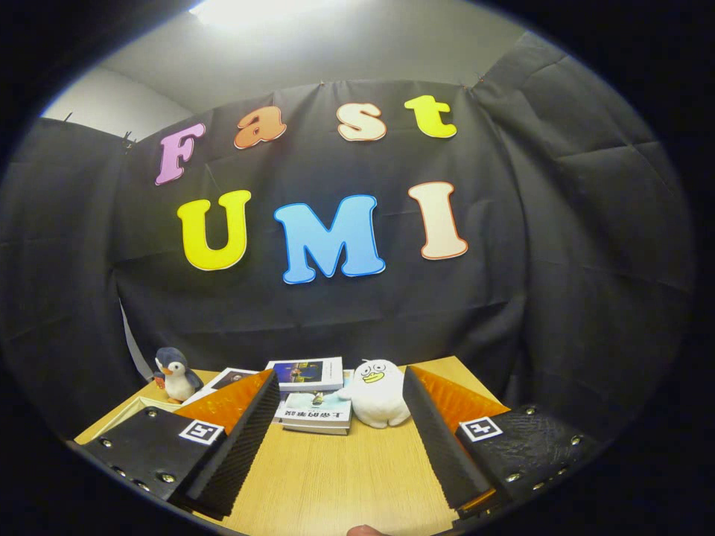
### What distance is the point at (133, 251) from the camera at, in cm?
78.4

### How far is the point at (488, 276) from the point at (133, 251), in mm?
1547

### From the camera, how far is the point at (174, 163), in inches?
31.2

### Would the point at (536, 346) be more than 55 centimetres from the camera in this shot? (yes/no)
yes

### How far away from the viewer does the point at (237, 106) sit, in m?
0.799

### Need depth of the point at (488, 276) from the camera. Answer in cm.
83.5

